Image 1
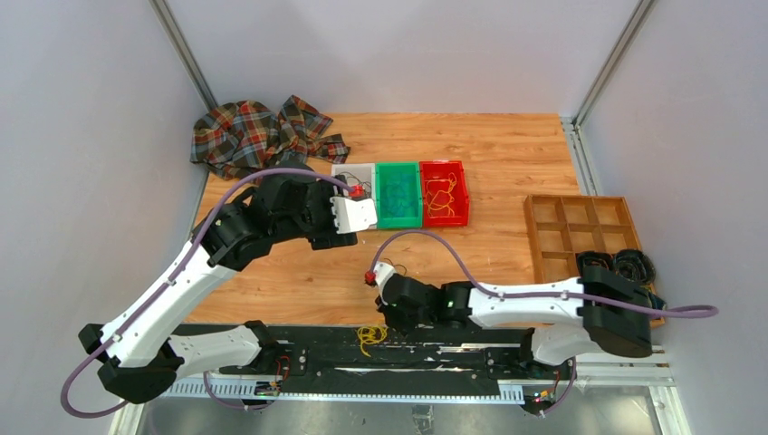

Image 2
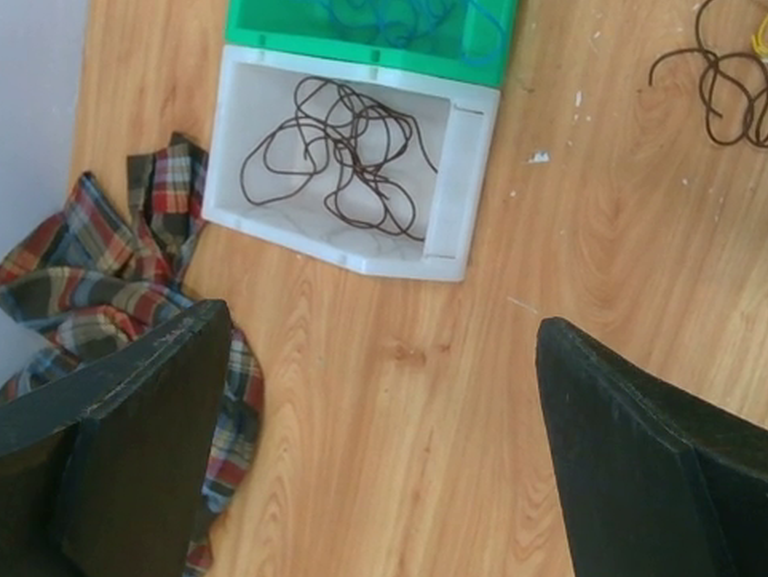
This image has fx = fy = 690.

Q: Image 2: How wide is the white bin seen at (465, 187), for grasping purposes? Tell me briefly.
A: About 11.9 cm.
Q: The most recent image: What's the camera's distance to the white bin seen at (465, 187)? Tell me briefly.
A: Looks like 42.0 cm.
